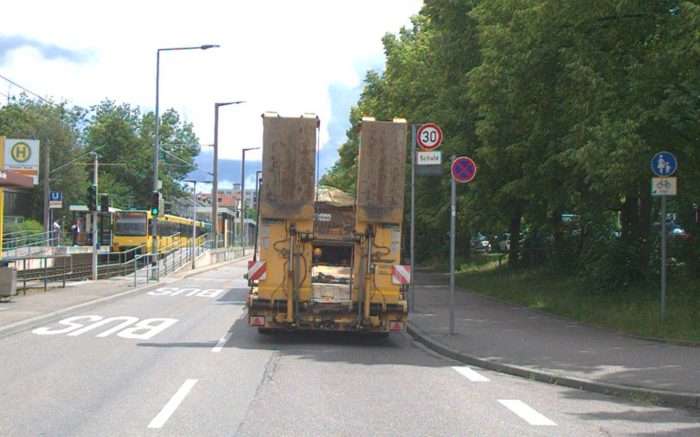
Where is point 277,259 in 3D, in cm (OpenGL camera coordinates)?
(-108, -58, -1431)

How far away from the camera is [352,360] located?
13525mm

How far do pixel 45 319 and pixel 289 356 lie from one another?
5.57 m

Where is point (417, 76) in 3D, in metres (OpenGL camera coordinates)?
(2.53, 5.09, -36.57)

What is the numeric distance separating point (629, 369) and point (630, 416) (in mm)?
2803

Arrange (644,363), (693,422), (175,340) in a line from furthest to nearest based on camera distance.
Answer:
(175,340) → (644,363) → (693,422)

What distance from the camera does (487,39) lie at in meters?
21.0

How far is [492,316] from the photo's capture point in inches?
819

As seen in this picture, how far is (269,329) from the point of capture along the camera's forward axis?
14.5 m

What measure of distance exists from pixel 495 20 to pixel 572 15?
13.0ft

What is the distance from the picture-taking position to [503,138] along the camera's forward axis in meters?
19.2

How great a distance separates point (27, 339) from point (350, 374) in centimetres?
555

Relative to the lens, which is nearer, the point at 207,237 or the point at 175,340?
the point at 175,340

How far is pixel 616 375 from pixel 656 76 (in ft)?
21.1

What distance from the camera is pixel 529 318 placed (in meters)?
20.5

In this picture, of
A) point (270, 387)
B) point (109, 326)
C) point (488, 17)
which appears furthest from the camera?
point (488, 17)

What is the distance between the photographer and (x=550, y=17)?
17.2 meters

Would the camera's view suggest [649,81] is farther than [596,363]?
Yes

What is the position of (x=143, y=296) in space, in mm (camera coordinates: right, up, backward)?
(-5606, -2029, -26005)

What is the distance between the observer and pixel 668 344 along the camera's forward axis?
15.0 metres

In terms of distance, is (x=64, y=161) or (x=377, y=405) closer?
(x=377, y=405)

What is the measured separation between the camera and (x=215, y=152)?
59373 mm

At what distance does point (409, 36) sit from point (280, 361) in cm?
3195
